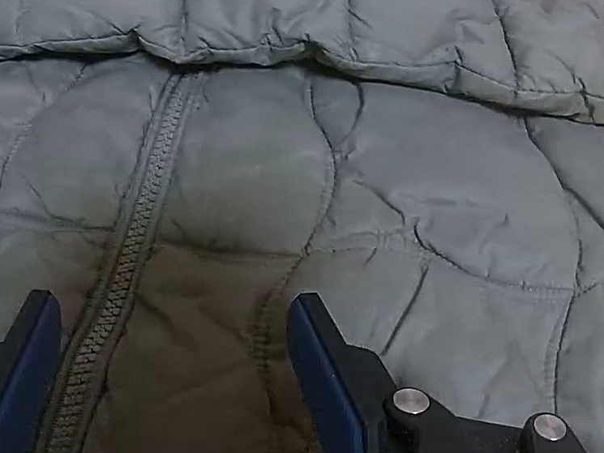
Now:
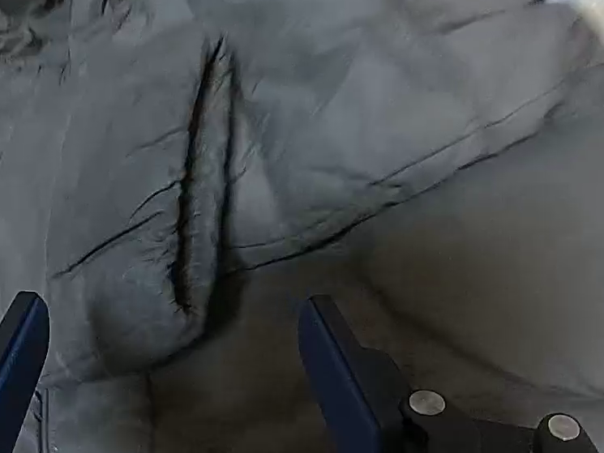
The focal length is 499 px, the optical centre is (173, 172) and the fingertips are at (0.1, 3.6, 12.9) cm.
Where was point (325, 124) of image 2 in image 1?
[556, 40]
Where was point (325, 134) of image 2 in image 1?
[555, 45]
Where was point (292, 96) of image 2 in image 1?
[533, 10]
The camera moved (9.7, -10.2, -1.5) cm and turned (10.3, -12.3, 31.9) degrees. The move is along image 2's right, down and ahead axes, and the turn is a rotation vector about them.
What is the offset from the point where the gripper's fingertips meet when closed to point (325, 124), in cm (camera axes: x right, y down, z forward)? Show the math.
Same point in image 1: (556, 40)
Lens distortion: too large to triangulate
Depth ≈ 15.8 cm
Right of the camera ≈ 5.0 cm
Down from the camera ≈ -1.6 cm
From the fingertips = (right, down, depth) − fingertips = (5.0, -1.6, 15.8) − (0.1, 3.6, 12.9) = (4.9, -5.2, 2.9) cm
If I closed now, would that point be between the fingertips? no
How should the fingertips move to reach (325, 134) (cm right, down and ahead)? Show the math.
Same point in image 1: (555, 45)
Lens distortion: too large to triangulate
Depth ≈ 15.6 cm
Right of the camera ≈ 4.9 cm
Down from the camera ≈ -1.3 cm
From the fingertips = (right, down, depth) − fingertips = (4.9, -1.3, 15.6) − (0.1, 3.6, 12.9) = (4.8, -4.9, 2.7) cm
If I closed now, would that point be between the fingertips? no
